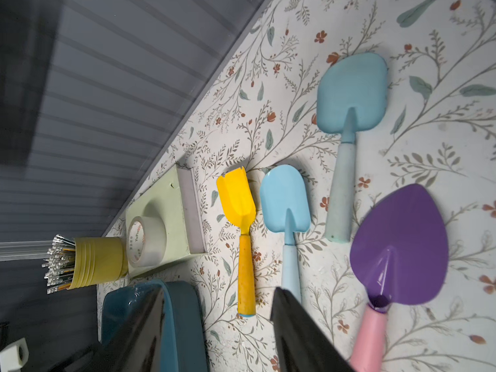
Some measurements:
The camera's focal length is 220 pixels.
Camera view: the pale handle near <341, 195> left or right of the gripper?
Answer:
Hmm, right.
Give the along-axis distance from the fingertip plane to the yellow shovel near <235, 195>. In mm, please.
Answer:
About 257 millimeters, forward only.
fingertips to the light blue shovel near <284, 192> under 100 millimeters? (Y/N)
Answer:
N
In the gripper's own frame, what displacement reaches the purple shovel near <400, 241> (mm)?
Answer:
The hand-frame displacement from the fingertips to the purple shovel near <400, 241> is 161 millimeters right, 51 millimeters down and 92 millimeters forward.
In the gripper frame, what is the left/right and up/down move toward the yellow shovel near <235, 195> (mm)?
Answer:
To line the gripper up with the yellow shovel near <235, 195> in its own frame, it should move 23 millimeters right and 108 millimeters down.
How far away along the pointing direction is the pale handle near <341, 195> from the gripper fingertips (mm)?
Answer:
About 147 millimeters.
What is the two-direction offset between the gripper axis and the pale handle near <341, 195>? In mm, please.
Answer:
To center the pale handle near <341, 195> on the tool axis, the gripper moves 131 millimeters right and 40 millimeters down.
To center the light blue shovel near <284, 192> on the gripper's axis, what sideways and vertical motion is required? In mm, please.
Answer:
It's 85 millimeters right and 69 millimeters down in the gripper's frame.
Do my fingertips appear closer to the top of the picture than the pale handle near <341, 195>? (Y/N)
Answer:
N.
